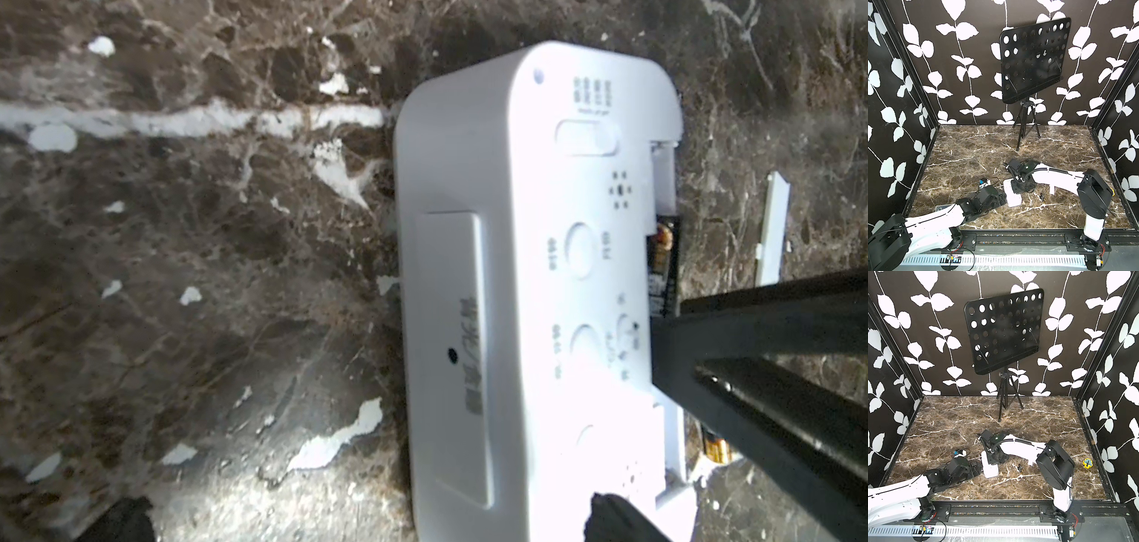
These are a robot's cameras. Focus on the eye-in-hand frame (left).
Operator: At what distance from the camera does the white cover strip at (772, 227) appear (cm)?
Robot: 32.2 centimeters
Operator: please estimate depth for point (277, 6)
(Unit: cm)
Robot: 11.8 centimeters
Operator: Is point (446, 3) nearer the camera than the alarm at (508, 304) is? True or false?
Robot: false
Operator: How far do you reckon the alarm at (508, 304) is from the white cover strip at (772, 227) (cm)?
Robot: 27.6 centimeters
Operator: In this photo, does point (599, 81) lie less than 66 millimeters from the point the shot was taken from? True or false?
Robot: false
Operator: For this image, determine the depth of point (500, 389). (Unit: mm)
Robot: 116 millimeters
